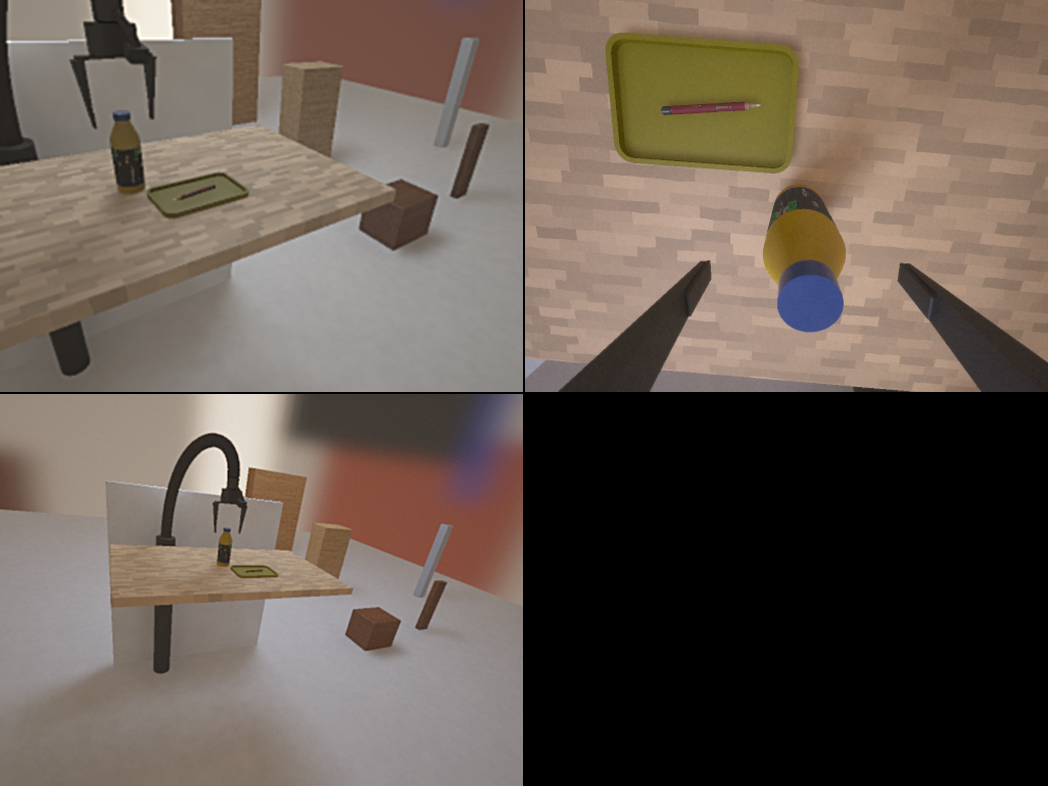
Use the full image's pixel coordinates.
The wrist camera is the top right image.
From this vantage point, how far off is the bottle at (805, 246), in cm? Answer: About 12.5 cm
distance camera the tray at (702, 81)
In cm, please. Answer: About 22.1 cm
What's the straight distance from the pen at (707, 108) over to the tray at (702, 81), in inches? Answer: About 1.1 in
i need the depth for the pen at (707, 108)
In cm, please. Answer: About 21.9 cm
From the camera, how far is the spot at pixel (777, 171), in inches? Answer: About 9.1 in
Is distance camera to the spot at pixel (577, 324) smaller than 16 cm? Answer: No
